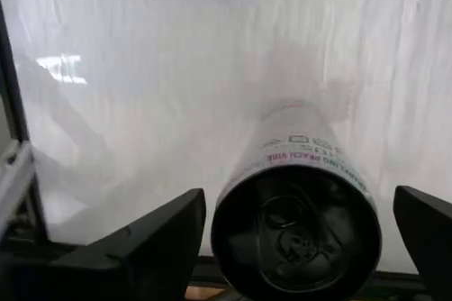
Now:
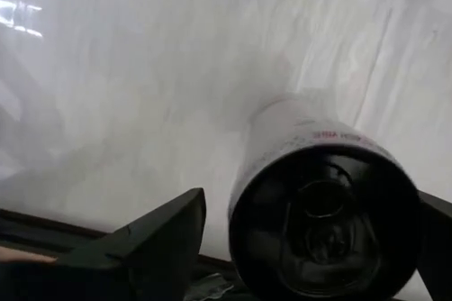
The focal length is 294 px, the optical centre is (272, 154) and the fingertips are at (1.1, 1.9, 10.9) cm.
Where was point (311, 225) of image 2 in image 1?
[278, 233]
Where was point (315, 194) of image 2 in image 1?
[276, 208]
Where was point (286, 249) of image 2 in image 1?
[266, 253]
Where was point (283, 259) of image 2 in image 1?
[264, 262]
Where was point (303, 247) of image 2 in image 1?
[275, 251]
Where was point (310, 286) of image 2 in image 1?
[290, 282]
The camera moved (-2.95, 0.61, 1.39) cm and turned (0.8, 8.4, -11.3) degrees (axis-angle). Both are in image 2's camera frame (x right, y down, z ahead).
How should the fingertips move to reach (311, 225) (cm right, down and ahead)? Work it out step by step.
Same point in image 1: (278, 233)
Lens distortion: small
With the camera's turn undone = (278, 233) rotated by (-0.8, -8.4, 11.3) degrees = (219, 234)
Parallax in x = 219 - 311 = -92 px
Pixels from centre = 219 - 272 = -53 px
Depth = (focal length × move right - pixels from centre × move ahead) / parallax = (294 × (-2.95) - (-53) × 1.39) / (-92) = (-867.3 - (-73.67)) / (-92) = -793.63 / (-92) = 8.6 cm
Right of the camera = (x - centre x) × depth / focal length = (311 - 272) × 8.6 / 294 = 1.1 cm
Down from the camera = (y - centre y) × depth / focal length = (225 - 154) × 8.6 / 294 = 2.1 cm
Offset = (right, down, depth) - fingertips = (1.1, 2.1, 8.6) - (1.1, 1.9, 10.9) = (0.0, 0.2, -2.3) cm
Is that point where the fingertips would close? yes
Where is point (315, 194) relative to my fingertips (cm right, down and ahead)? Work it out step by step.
Same point in image 1: (276, 208)
Lens distortion: small
With the camera's turn undone = (276, 208) rotated by (-0.8, -8.4, 11.3) degrees = (222, 208)
Parallax in x = 222 - 315 = -93 px
Pixels from centre = 222 - 272 = -50 px
Depth = (focal length × move right - pixels from centre × move ahead) / parallax = (294 × (-2.95) - (-50) × 1.39) / (-93) = (-867.3 - (-69.5)) / (-93) = -797.8 / (-93) = 8.6 cm
Right of the camera = (x - centre x) × depth / focal length = (315 - 272) × 8.6 / 294 = 1.3 cm
Down from the camera = (y - centre y) × depth / focal length = (194 - 154) × 8.6 / 294 = 1.2 cm
Offset = (right, down, depth) - fingertips = (1.3, 1.2, 8.6) - (1.1, 1.9, 10.9) = (0.2, -0.7, -2.3) cm
Is that point where the fingertips would close? maybe
